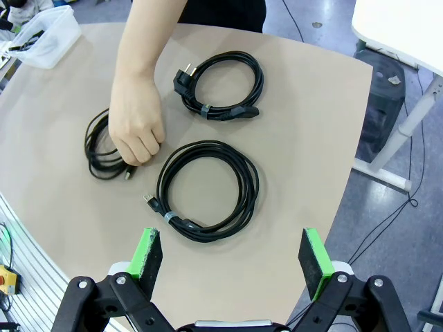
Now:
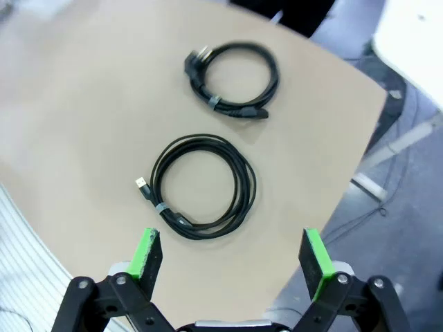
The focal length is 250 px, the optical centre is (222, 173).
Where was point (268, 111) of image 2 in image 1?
[259, 107]
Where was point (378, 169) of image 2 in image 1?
[398, 162]
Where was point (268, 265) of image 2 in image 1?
[287, 258]
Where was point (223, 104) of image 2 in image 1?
[214, 111]
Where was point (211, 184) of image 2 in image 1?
[215, 186]
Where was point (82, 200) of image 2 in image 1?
[97, 224]
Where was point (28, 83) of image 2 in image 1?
[38, 129]
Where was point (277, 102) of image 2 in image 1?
[266, 99]
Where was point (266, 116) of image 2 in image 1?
[257, 113]
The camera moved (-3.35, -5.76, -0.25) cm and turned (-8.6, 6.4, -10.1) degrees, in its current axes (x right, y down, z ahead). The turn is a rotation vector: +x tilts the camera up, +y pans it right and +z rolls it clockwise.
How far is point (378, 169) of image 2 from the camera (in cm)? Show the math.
Match in image 1: (398, 162)
Lens distortion: too large to triangulate
Depth ~ 120.6 cm
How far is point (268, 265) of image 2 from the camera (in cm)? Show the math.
Match in image 1: (287, 258)
Lens distortion: too large to triangulate
Depth ~ 34.3 cm
